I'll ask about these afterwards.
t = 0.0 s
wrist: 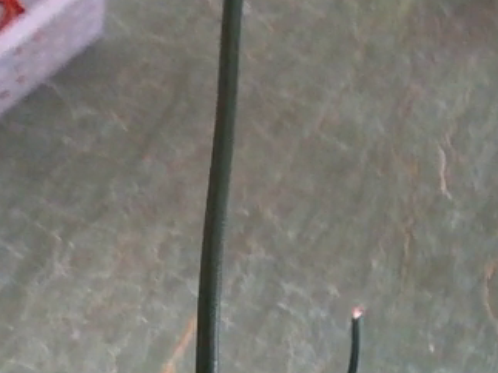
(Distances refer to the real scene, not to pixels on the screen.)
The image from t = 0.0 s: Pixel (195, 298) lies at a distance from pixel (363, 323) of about 11cm.
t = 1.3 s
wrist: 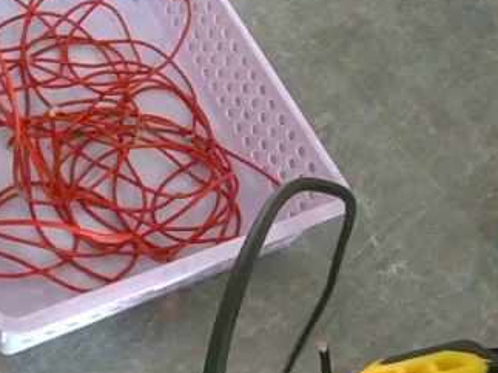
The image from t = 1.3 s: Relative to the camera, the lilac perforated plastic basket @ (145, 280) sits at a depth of 33cm.
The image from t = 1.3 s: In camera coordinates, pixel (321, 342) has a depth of 44cm.
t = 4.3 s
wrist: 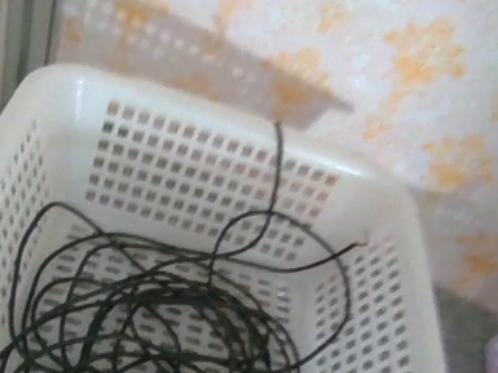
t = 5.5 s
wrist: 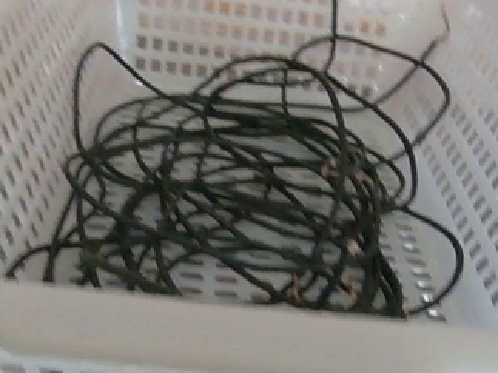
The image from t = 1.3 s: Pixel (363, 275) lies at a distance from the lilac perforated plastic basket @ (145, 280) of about 23cm.
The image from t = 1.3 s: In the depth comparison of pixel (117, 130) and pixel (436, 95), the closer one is pixel (117, 130).
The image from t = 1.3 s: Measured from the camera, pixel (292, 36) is 63cm away.
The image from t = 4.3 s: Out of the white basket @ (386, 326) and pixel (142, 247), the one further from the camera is pixel (142, 247).
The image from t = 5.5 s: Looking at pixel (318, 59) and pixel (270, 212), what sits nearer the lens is pixel (270, 212).
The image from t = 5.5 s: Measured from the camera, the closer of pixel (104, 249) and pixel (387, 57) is pixel (104, 249).
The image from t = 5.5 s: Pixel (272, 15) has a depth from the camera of 41cm.
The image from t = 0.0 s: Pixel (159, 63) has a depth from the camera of 42cm.
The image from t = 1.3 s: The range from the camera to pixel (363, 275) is 50cm.
